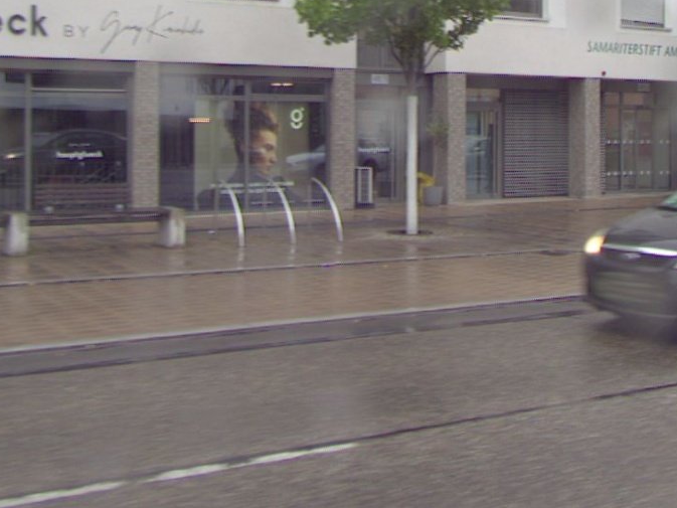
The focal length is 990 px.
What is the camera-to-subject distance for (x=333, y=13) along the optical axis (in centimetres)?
1450

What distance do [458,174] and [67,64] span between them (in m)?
8.96

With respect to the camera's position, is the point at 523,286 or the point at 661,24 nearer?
the point at 523,286

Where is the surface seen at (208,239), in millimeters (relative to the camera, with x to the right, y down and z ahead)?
(-2008, -224, 15473)

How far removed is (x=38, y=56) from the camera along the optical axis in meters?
17.3

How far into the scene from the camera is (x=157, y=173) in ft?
61.6

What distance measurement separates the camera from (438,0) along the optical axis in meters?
15.0

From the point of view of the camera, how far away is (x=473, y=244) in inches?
556

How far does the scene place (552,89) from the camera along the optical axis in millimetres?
24663

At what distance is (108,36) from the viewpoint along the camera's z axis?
17.8 m

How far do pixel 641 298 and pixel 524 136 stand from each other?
16480 millimetres

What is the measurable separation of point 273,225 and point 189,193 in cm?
423

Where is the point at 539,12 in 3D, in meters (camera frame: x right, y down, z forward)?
(4.76, -5.46, 22.87)

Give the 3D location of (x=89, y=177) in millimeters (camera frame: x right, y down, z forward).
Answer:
(-3555, -1054, 14156)

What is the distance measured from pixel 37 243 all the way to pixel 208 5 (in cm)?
688

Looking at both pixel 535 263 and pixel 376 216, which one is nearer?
pixel 535 263

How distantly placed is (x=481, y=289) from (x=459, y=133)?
12.4 meters

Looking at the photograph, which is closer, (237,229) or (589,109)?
(237,229)

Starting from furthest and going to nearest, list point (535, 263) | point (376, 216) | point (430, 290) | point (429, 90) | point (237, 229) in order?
1. point (429, 90)
2. point (376, 216)
3. point (237, 229)
4. point (535, 263)
5. point (430, 290)

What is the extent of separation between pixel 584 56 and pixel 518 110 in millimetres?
2038

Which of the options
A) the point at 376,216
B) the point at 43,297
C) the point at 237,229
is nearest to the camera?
the point at 43,297

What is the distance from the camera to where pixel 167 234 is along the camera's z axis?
1436cm

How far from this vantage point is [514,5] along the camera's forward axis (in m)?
22.8
